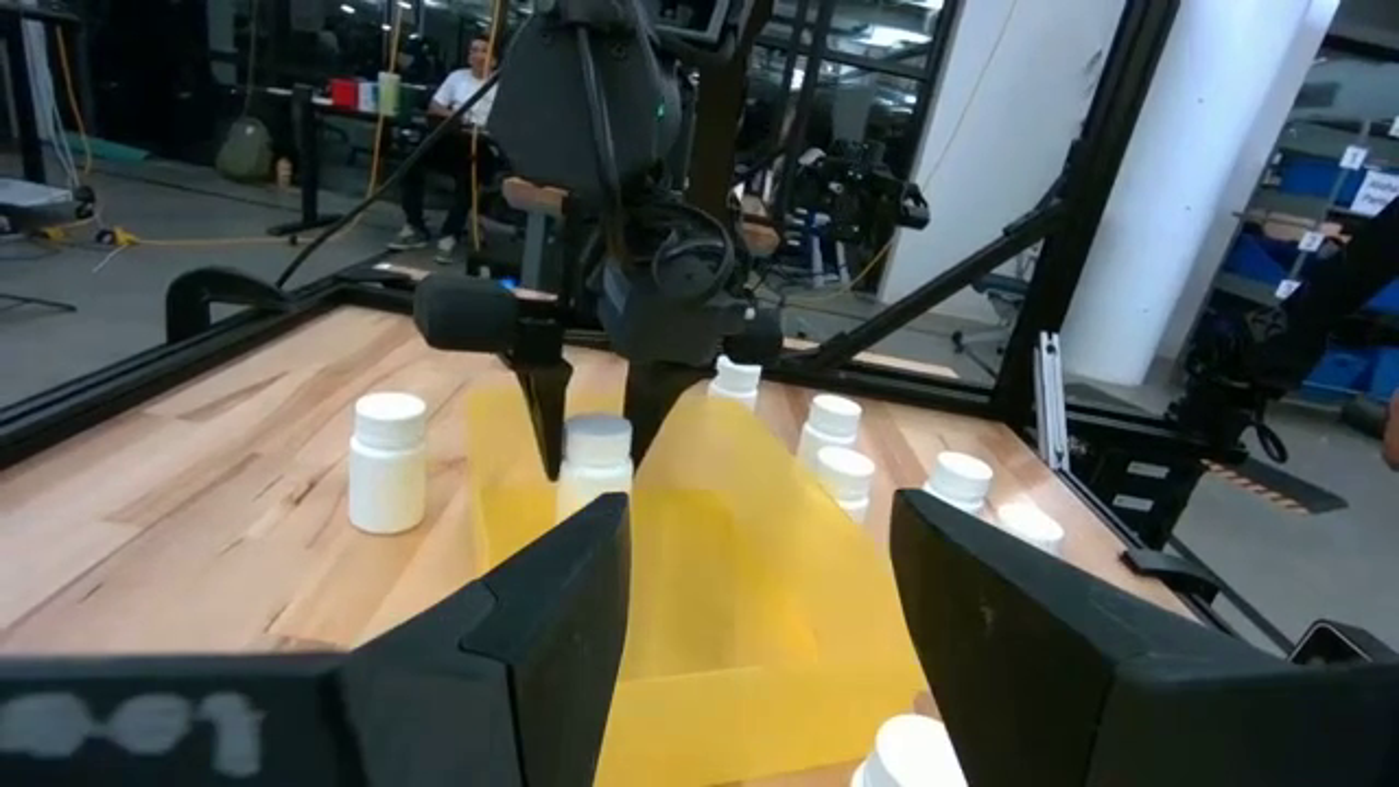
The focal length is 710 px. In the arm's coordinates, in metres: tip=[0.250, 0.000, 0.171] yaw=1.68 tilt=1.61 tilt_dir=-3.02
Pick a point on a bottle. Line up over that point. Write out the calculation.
Bottle: pixel (385, 492)
Spot straight below the gripper: below the picture
Gap right in the picture ≈ -0.159 m
Gap up in the picture ≈ 0.246 m
Picture right, in the arm's axes = (cos(yaw), sin(yaw)) = (cos(1.68), sin(1.68)) = (-0.109, 0.994)
Picture up, in the arm's axes = (-sin(yaw), cos(yaw)) = (-0.994, -0.109)
Move = gap right × picture right + gap up × picture up = -0.159 × (-0.109, 0.994) + 0.246 × (-0.994, -0.109) = (-0.227, -0.185) m
Target = tip + move = (0.250, 0.000) + (-0.227, -0.185) = (0.023, -0.185) m
Distance to move = √((-0.227)² + (-0.185)²) = 0.293 m
Lined up already (within 0.02 m)? 0.293 ≥ 0.02, so no
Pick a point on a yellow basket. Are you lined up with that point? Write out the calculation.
Yellow basket: pixel (774, 549)
Spot straight below the gripper: below the picture
Gap right in the picture ≈ 0.062 m
Gap up in the picture ≈ 0.294 m
Picture right, in the arm's axes = (cos(yaw), sin(yaw)) = (cos(1.68), sin(1.68)) = (-0.109, 0.994)
Picture up, in the arm's axes = (-sin(yaw), cos(yaw)) = (-0.994, -0.109)
Move = gap right × picture right + gap up × picture up = 0.062 × (-0.109, 0.994) + 0.294 × (-0.994, -0.109) = (-0.299, 0.030) m
Target = tip + move = (0.250, 0.000) + (-0.299, 0.030) = (-0.049, 0.030) m
Distance to move = √((-0.299)² + 0.030²) = 0.301 m
Lined up (within 0.02 m)? 0.301 ≥ 0.02, so no
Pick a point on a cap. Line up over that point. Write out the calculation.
Cap: pixel (390, 414)
Spot straight below the gripper: below the picture
Gap right in the picture ≈ -0.160 m
Gap up in the picture ≈ 0.249 m
Picture right, in the arm's axes = (cos(yaw), sin(yaw)) = (cos(1.68), sin(1.68)) = (-0.109, 0.994)
Picture up, in the arm's axes = (-sin(yaw), cos(yaw)) = (-0.994, -0.109)
Move = gap right × picture right + gap up × picture up = -0.160 × (-0.109, 0.994) + 0.249 × (-0.994, -0.109) = (-0.230, -0.186) m
Target = tip + move = (0.250, 0.000) + (-0.230, -0.186) = (0.020, -0.186) m
Distance to move = √((-0.230)² + (-0.186)²) = 0.296 m
Lined up already (within 0.02 m)? 0.296 ≥ 0.02, so no
